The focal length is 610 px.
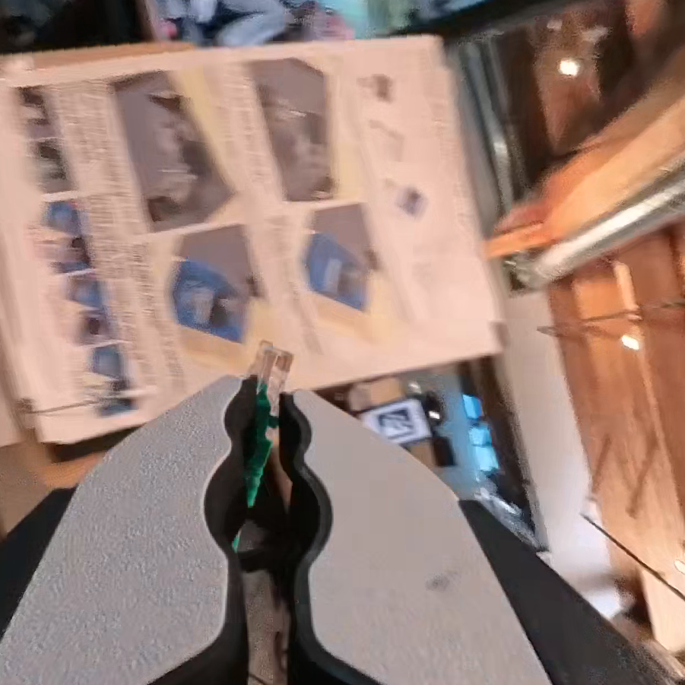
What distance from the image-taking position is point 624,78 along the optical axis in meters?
5.43

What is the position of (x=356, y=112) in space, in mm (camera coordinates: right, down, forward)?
(6, -200, 599)

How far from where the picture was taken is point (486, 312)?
0.64 metres

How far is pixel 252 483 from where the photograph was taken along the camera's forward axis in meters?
0.12

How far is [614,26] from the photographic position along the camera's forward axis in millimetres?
5444

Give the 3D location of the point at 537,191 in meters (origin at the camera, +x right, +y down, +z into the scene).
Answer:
(1.472, -1.109, 5.306)

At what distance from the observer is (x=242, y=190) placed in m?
0.53

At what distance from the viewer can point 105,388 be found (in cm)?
45.4

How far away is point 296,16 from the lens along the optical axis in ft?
8.55

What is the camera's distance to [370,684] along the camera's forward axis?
6.3 centimetres

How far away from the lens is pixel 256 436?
123 mm
